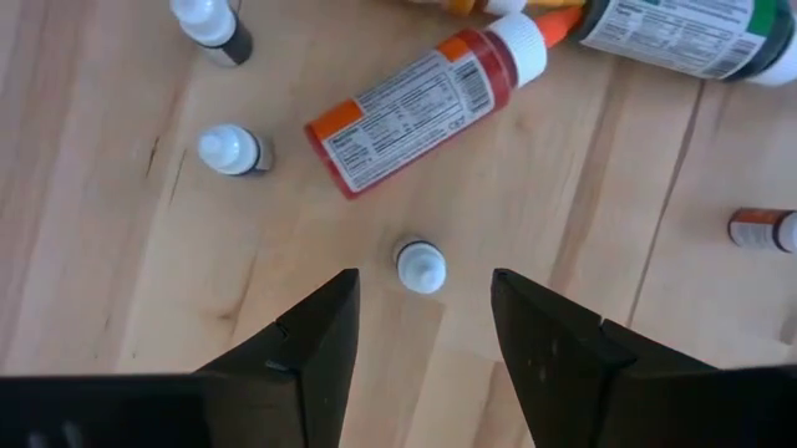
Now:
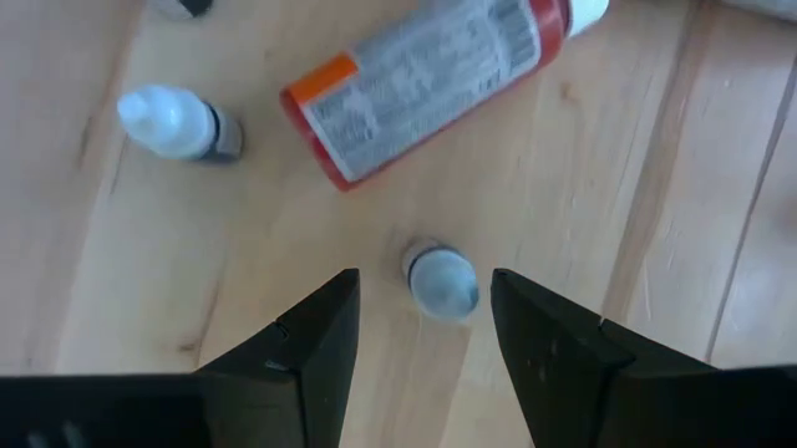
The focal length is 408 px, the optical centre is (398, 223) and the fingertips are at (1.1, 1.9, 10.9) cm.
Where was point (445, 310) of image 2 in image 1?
[424, 287]
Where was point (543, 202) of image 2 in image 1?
[501, 207]
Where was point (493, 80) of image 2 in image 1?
[459, 121]
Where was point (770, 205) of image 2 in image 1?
[677, 212]
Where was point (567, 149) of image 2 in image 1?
[520, 168]
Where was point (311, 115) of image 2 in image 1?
[328, 145]
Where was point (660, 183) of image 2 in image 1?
[592, 194]
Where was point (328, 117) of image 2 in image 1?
[340, 148]
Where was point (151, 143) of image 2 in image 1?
[215, 166]
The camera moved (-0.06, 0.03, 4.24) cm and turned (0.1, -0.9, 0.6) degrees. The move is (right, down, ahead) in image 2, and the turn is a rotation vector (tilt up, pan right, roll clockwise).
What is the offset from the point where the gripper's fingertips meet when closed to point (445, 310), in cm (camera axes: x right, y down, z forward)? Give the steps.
Match in image 1: (424, 287)
Lens distortion: small
Without the rotation = (424, 287) rotated by (-0.1, 0.9, -0.6) degrees = (431, 287)
Shift in y = 287 - 310 = -23 px
Pixels from centre = 287 - 223 = 64 px
Depth = (focal length * move down - pixels from centre * move ahead) / shift = (408 * 0.03 - 64 * 4.24) / (-23) = (12.24 - 271.36) / (-23) = -259.12 / (-23) = 11.3 cm
Right of the camera = (x - centre x) * depth / focal length = (445 - 398) * 11.3 / 408 = 1.3 cm
Down from the camera = (y - centre y) * depth / focal length = (310 - 223) * 11.3 / 408 = 2.4 cm
Offset = (right, down, depth) - fingertips = (1.3, 2.4, 11.3) - (1.1, 1.9, 10.9) = (0.2, 0.5, 0.4) cm
Between the fingers? yes
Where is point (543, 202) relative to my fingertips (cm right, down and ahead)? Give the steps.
Match in image 1: (501, 207)
Lens distortion: small
Without the rotation = (501, 207) rotated by (-0.1, 0.9, -0.6) degrees = (508, 207)
Shift in x = 508 - 543 = -35 px
Pixels from centre = 508 - 398 = 110 px
Depth = (focal length * move right - pixels from centre * move ahead) / shift = (408 * (-0.06) - 110 * 4.24) / (-35) = (-24.48 - 466.4) / (-35) = -490.88 / (-35) = 14.0 cm
Right of the camera = (x - centre x) * depth / focal length = (543 - 398) * 14.0 / 408 = 5.0 cm
Down from the camera = (y - centre y) * depth / focal length = (202 - 223) * 14.0 / 408 = -0.7 cm
Offset = (right, down, depth) - fingertips = (5.0, -0.7, 14.0) - (1.1, 1.9, 10.9) = (3.9, -2.6, 3.1) cm
Between the fingers? no
